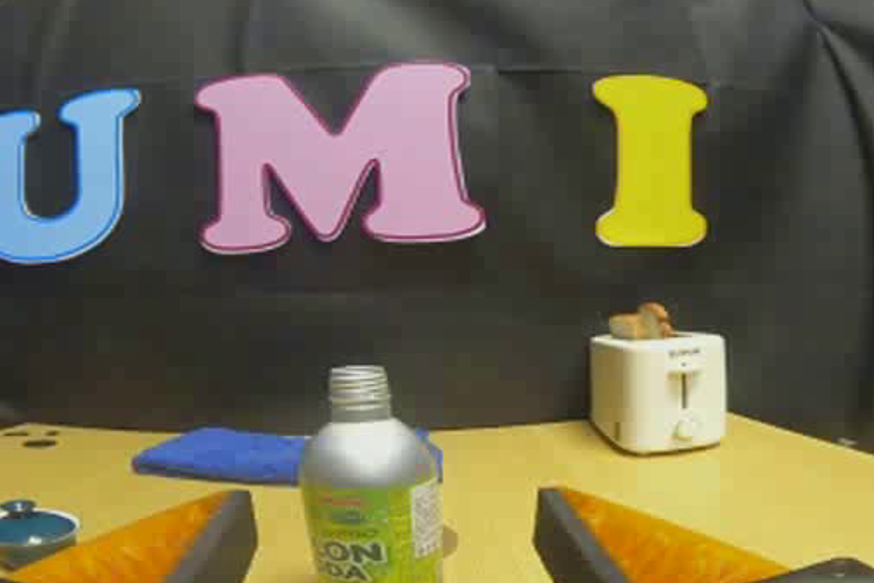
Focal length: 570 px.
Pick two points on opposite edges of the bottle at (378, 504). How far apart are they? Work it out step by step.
Real size ≈ 6.4 cm
Edges: (303, 509), (441, 500)
Apparent size = √((441 − 303)² + (509 − 500)²) = 138 px
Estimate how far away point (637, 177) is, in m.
0.69
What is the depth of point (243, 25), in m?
0.68
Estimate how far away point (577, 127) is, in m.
0.69
